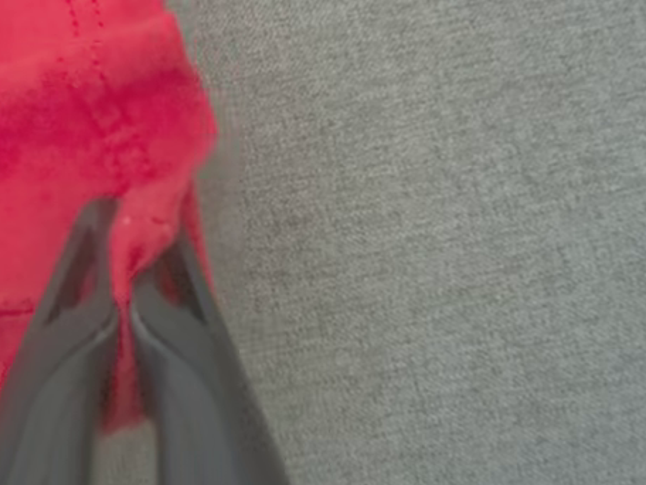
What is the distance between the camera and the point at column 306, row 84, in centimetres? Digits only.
14.5
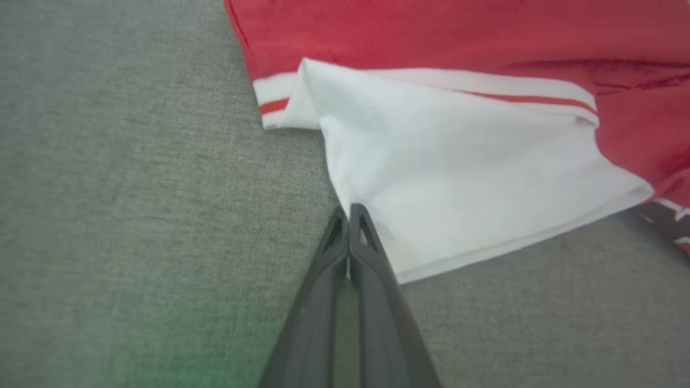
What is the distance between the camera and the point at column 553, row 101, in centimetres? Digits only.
11.9
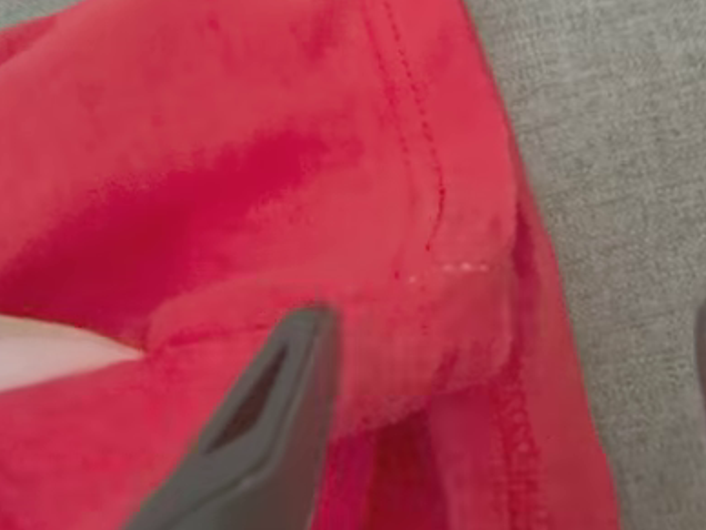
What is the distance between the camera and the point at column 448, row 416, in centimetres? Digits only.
13.7
